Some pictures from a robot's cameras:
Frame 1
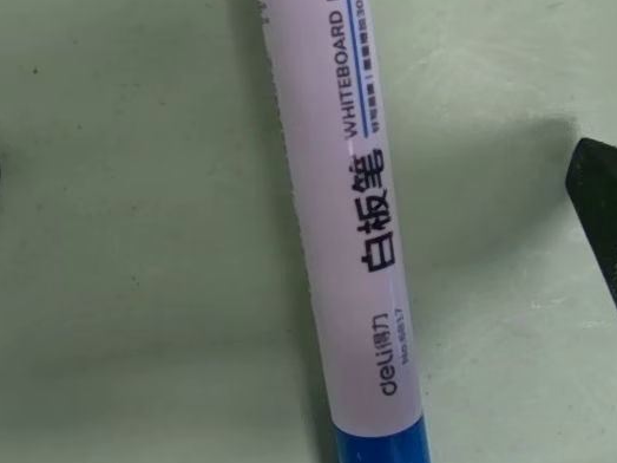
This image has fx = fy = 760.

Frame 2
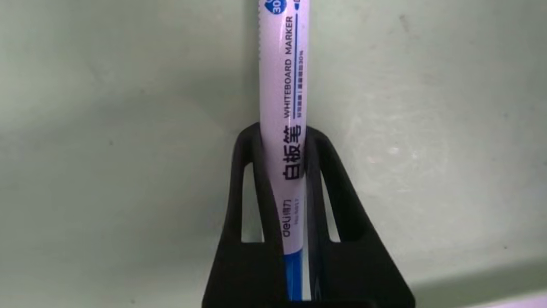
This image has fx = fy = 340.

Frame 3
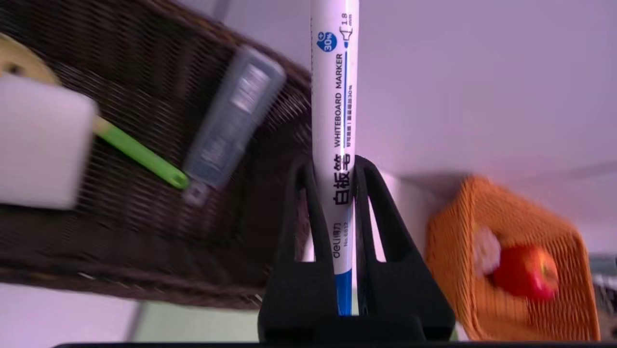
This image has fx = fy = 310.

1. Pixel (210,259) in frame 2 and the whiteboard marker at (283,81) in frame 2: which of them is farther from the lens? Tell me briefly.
Pixel (210,259) in frame 2 lies farther out.
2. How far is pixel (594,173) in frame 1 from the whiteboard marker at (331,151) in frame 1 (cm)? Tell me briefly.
Straight line: 4.0 cm.
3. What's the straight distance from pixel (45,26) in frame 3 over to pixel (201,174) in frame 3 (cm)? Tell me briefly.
Just about 16.5 cm.
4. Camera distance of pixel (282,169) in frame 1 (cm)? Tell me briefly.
Looks like 12.7 cm.
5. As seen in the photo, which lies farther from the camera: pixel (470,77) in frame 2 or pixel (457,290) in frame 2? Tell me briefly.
My answer is pixel (457,290) in frame 2.
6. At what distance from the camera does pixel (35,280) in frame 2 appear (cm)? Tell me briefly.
About 12.9 cm from the camera.
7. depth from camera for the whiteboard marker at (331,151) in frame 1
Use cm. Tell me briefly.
11.2 cm from the camera.
